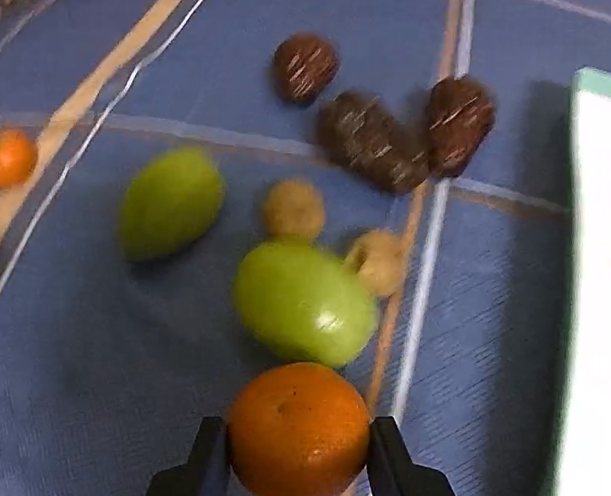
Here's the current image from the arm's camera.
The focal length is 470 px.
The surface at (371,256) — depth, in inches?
It's roughly 6.5 inches from the lens.
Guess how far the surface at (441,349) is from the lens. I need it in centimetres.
Estimated at 16.3 centimetres.
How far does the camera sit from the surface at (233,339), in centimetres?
Roughly 17.3 centimetres.
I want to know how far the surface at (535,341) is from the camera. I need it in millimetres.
Close to 160 millimetres.
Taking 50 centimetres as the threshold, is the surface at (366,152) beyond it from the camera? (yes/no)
No.
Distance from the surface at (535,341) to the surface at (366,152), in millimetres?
Roughly 101 millimetres.
